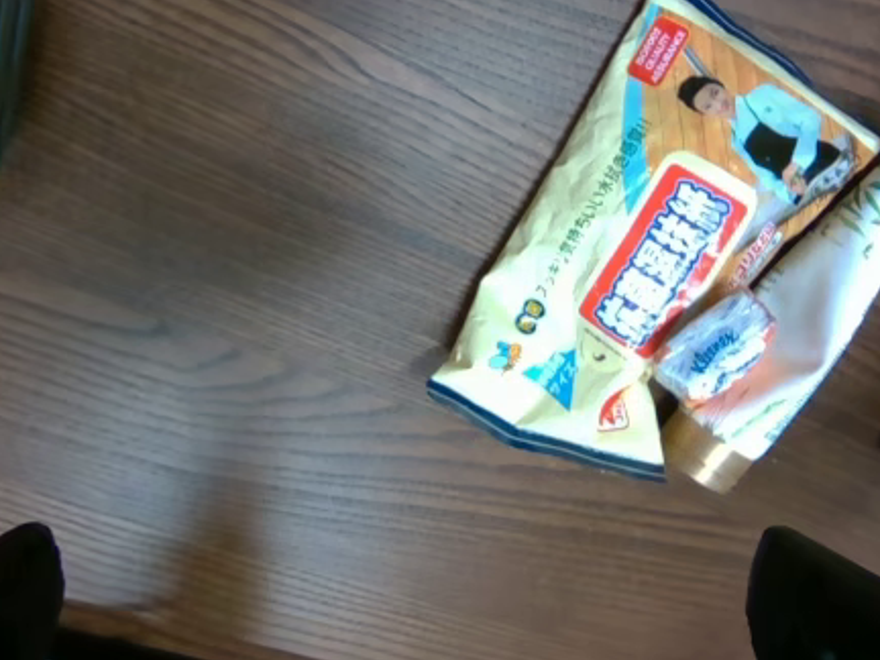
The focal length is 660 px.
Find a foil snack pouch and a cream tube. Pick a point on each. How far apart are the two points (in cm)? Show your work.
Foil snack pouch: at (711, 153), depth ≈ 32.2 cm
Cream tube: at (815, 292), depth ≈ 33.2 cm
Difference in the image plane ≈ 8.9 cm
Depth difference = 33.2 − 32.2 = 1.0 cm
Distance = √(difference in the image plane² + depth difference²) = √(8.9² + 1.0²) = 9.0 cm
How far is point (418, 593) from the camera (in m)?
0.410
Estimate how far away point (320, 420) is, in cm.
36.3
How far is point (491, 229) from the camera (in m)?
0.339
